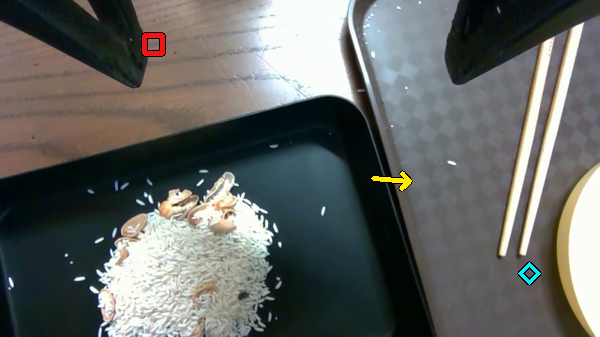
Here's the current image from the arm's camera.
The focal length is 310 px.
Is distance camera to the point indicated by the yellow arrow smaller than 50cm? Yes
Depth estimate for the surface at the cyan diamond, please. 23.2cm
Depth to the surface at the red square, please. 23.6cm
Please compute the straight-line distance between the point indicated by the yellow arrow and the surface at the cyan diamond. 11.7cm
